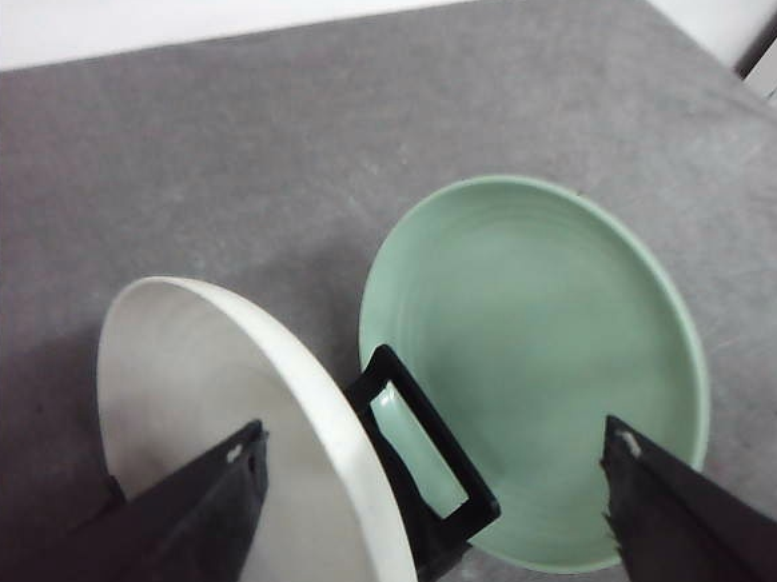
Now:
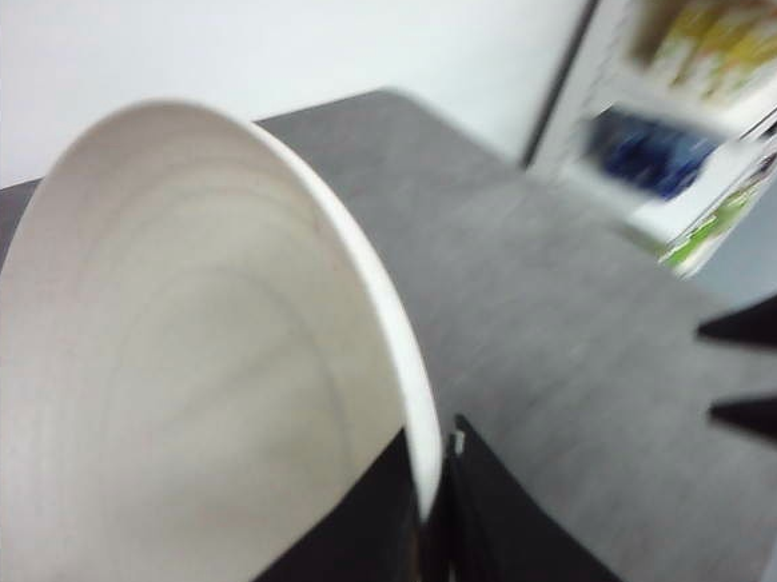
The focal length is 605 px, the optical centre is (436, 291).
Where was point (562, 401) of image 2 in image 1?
out of view
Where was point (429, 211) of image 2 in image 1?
[657, 141]
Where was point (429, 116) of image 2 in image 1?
[658, 21]
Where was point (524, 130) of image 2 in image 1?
[731, 57]
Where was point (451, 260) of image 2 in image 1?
[683, 208]
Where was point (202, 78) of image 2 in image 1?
out of view
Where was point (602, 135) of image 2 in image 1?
out of view
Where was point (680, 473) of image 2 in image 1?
out of view
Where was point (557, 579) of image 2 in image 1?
on the gripper
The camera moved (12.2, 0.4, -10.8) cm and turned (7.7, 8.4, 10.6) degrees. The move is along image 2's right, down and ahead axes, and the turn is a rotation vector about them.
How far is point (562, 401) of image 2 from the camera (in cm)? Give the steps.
Same point in image 1: out of view, so can't triangulate
Depth ≈ 62.9 cm
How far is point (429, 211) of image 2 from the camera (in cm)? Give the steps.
Same point in image 1: (657, 141)
Lens distortion: small
Without the rotation = (657, 141) rotated by (-7.7, -8.4, -10.6) degrees = (535, 201)
Disparity in x = 535 - 429 = 106 px
Pixels from centre = 535 - 436 = 99 px
Depth = (focal length · move right - pixels from centre · move ahead) / disparity = (605 · 12.2 - 99 · (-10.8)) / 106 = (7381 - (-1069.2)) / 106 = 8450.2 / 106 = 79.7 cm
